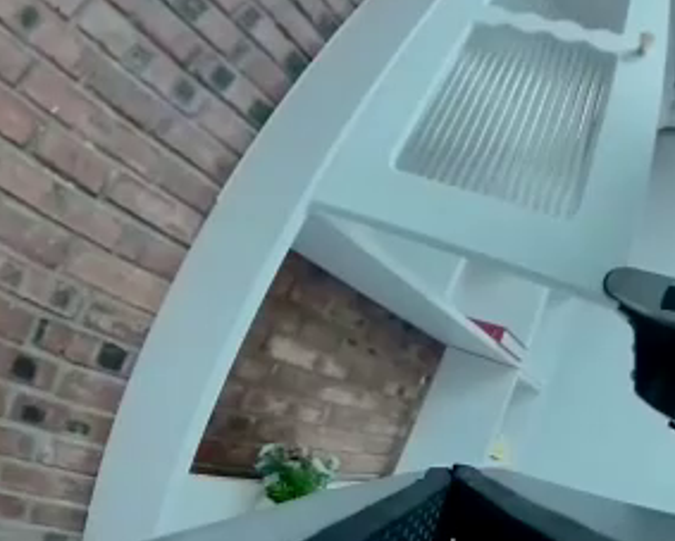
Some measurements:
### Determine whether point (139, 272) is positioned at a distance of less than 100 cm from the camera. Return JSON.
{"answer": true}

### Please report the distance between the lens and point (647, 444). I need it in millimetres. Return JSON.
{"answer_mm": 850}

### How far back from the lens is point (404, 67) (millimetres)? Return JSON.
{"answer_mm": 389}

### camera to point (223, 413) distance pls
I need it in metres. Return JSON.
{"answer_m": 0.672}

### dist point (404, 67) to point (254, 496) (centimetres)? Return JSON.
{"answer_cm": 73.8}

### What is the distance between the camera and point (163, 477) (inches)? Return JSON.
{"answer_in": 13.0}

